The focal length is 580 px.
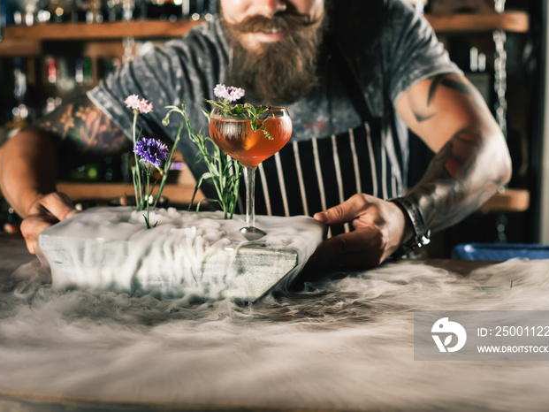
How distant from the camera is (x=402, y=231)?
3.51ft

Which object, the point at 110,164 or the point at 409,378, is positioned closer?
the point at 409,378

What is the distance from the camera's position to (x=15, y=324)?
2.42 ft

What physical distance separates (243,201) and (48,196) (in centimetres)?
64

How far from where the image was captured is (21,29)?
2.64 meters

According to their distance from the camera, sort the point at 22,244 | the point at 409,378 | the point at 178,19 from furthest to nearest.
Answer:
the point at 178,19, the point at 22,244, the point at 409,378

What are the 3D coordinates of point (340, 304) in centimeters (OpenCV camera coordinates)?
(9, 14, 83)

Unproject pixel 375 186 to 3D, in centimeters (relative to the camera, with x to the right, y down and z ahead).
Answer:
(29, -5, 165)

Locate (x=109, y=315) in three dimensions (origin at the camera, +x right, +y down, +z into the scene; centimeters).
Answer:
(-22, 14, 77)

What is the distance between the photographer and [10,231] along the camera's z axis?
1456mm

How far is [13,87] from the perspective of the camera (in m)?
3.08

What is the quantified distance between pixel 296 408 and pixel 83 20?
2.57 metres

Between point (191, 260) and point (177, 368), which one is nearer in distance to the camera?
point (177, 368)

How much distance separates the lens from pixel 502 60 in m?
2.57

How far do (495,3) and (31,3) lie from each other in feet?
6.80

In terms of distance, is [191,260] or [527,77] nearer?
[191,260]

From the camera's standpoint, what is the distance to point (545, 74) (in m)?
2.48

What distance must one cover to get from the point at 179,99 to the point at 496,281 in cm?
104

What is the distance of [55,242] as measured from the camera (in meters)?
0.84

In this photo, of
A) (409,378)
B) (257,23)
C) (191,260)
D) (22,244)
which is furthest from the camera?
(257,23)

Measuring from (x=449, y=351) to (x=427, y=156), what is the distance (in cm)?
177

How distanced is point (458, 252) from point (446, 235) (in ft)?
4.62

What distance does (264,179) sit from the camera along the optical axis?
1.64m
